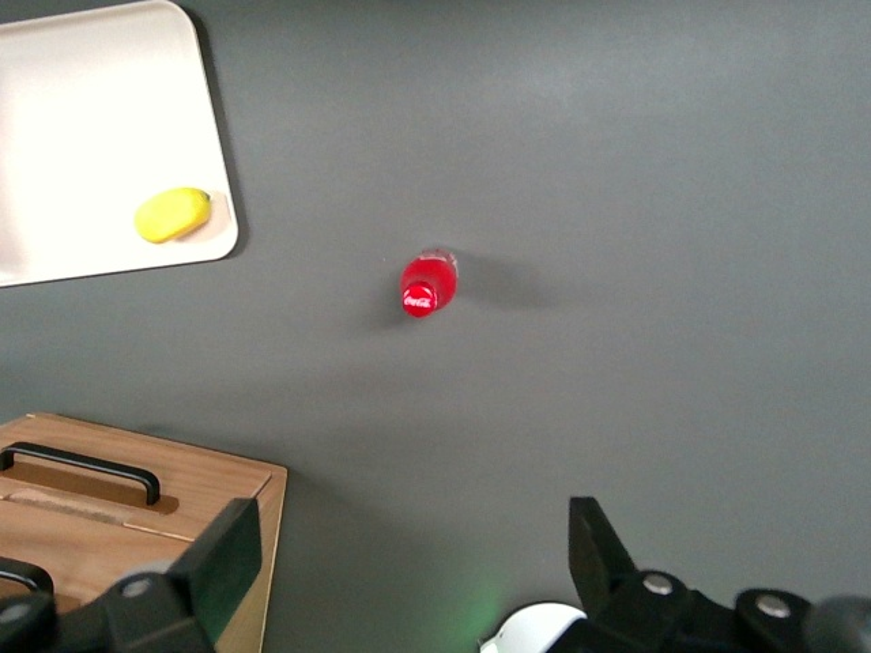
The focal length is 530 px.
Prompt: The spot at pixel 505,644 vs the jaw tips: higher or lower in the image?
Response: In the image, the spot at pixel 505,644 appears lower than the jaw tips.

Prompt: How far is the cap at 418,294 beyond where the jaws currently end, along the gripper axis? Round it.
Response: 29cm ahead.

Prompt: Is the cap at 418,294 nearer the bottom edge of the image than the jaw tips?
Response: No.

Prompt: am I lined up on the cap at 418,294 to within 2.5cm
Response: no

